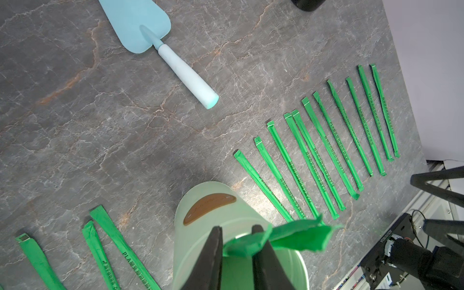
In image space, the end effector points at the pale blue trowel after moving up.
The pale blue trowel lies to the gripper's left.
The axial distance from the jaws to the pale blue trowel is 207 millimeters.
